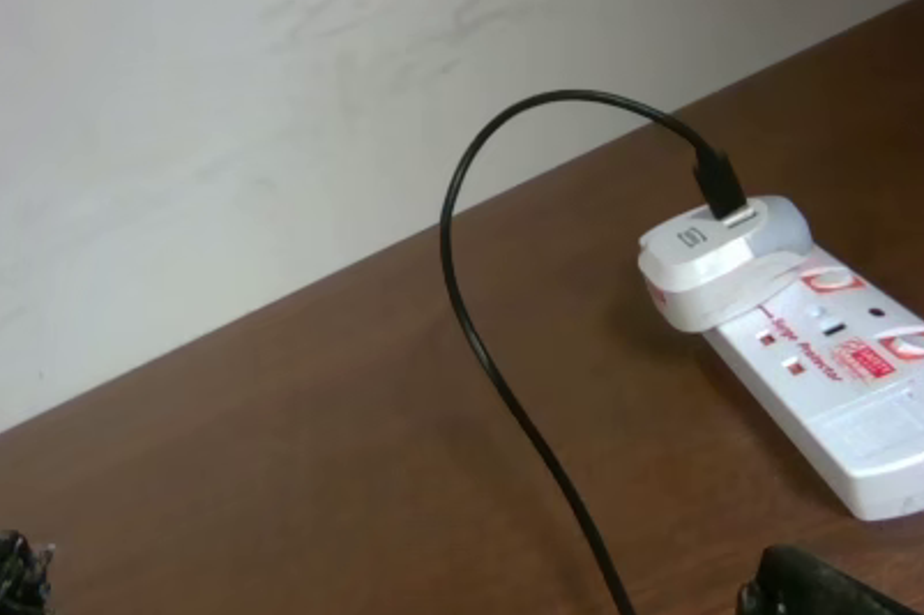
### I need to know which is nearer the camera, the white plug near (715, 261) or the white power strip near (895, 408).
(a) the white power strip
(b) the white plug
a

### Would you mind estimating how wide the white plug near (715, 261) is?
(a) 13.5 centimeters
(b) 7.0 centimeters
b

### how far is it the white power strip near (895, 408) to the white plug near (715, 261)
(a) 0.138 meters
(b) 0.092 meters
b

